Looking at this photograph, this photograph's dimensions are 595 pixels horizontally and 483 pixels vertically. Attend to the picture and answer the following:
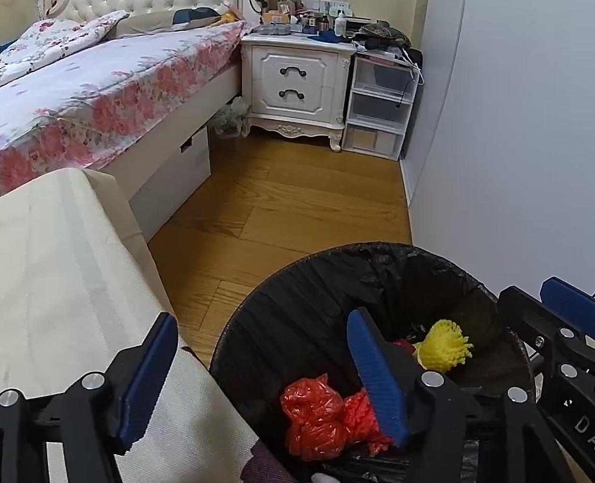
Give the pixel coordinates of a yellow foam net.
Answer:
(445, 348)

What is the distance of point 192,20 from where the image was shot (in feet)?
3.870

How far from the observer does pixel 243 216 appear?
1164 millimetres

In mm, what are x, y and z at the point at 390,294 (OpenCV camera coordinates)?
(94, 53, 305)

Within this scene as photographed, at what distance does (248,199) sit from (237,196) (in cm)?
4.7

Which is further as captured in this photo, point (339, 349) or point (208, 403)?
point (339, 349)

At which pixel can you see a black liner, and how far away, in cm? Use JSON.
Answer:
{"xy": [309, 284], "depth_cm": 27.8}

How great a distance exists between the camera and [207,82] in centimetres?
108.7

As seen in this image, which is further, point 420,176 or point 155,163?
point 420,176

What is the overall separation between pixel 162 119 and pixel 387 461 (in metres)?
0.923

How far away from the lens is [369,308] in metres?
0.297

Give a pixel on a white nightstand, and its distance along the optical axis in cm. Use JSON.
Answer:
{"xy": [299, 88], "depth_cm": 138.6}

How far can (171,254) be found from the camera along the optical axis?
996 millimetres

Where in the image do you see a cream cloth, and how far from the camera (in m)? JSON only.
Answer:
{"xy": [0, 304], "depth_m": 0.129}

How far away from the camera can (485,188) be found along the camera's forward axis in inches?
24.51

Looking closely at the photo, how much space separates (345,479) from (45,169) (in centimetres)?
67.1

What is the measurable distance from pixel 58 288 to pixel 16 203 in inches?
5.24

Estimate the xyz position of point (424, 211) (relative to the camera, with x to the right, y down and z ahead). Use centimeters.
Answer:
(45.5, -10.4, 106.2)

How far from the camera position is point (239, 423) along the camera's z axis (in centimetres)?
11.6

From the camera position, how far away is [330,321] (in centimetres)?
27.7

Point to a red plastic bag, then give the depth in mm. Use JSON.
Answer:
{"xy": [314, 417], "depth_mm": 221}

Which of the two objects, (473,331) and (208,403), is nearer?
(208,403)

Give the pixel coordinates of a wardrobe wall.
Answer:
(541, 99)
